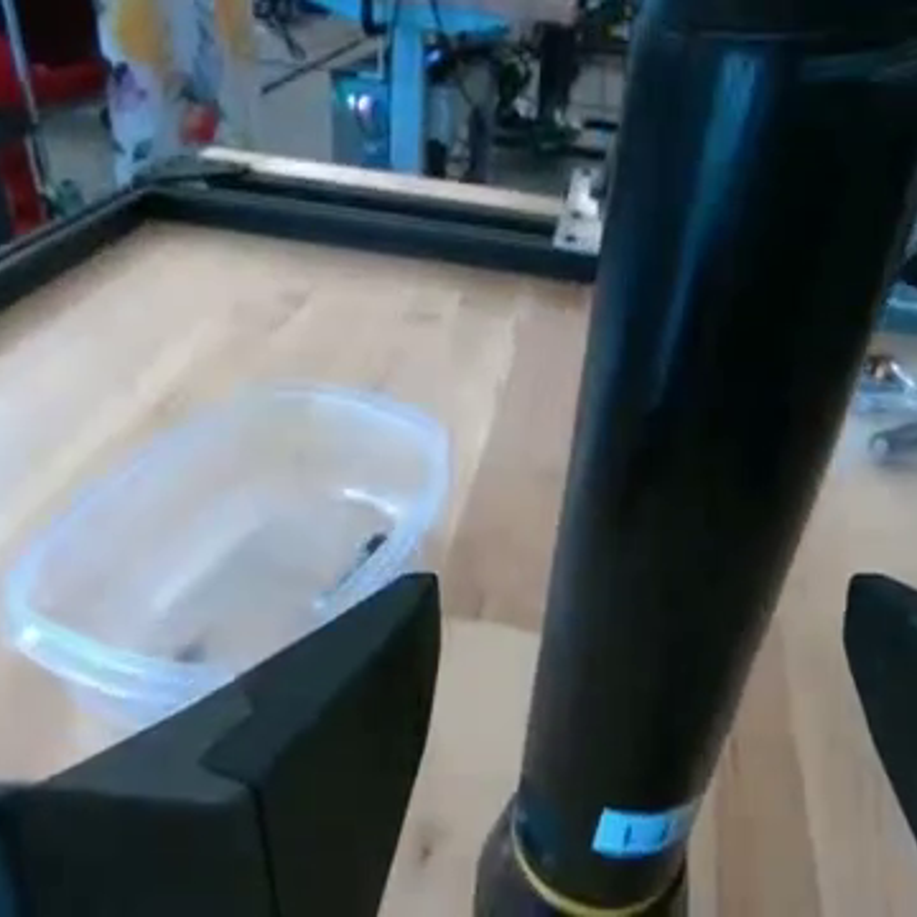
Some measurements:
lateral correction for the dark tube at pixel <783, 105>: right
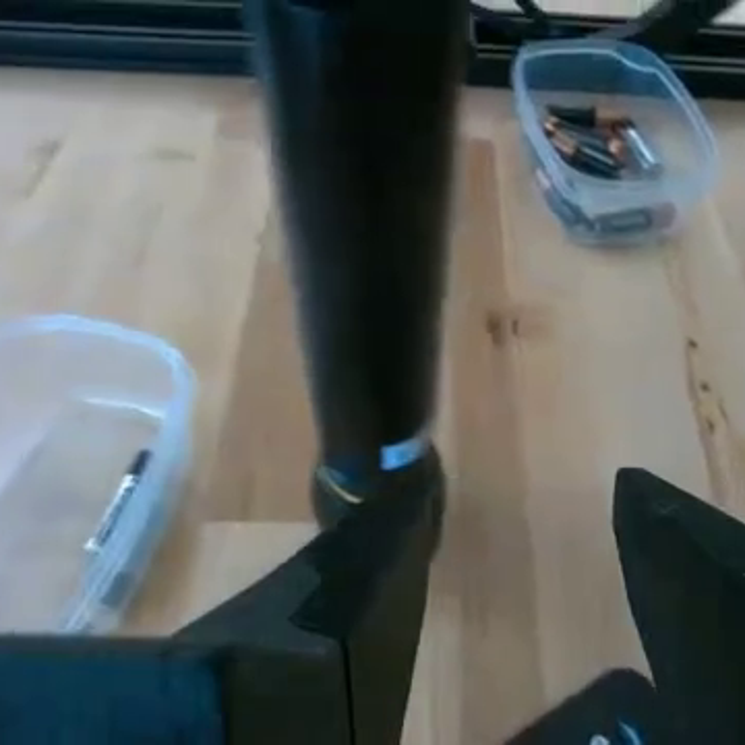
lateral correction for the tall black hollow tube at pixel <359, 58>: left
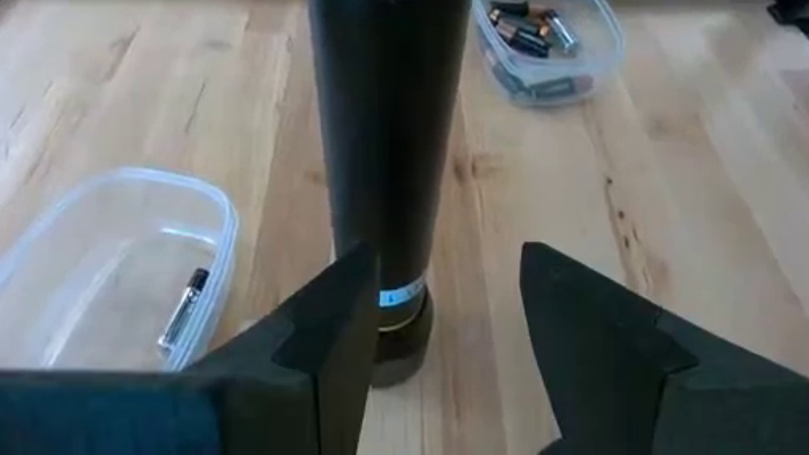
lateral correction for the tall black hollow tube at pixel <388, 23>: left
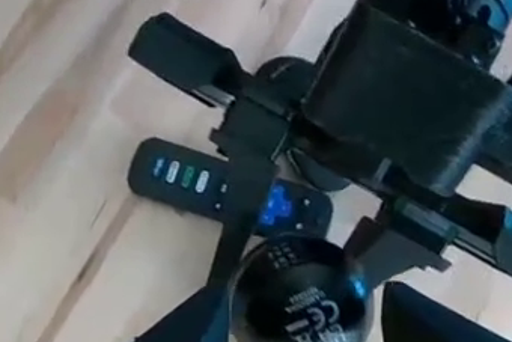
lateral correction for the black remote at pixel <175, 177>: left
